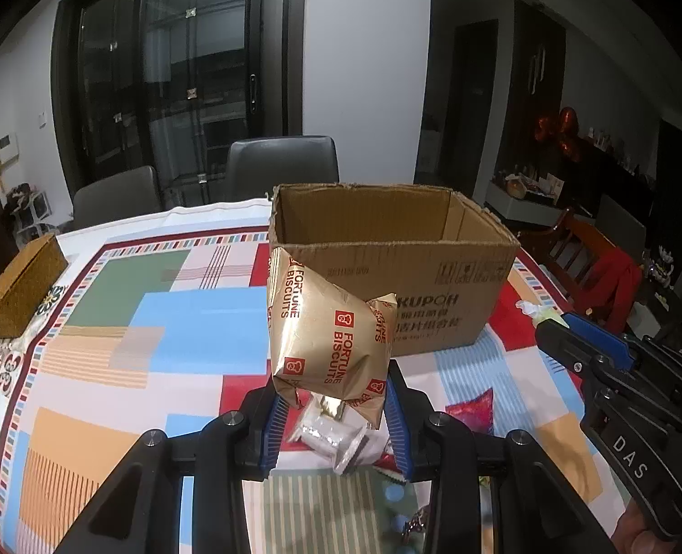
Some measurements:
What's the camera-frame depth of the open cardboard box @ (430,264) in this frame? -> Around 22.6cm.
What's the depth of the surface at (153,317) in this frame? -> Around 33.7cm.
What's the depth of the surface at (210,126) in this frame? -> Around 123.1cm.
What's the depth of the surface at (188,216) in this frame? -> Around 59.9cm.
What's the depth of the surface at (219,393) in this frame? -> Around 25.9cm.
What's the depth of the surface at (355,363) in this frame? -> Around 9.4cm.
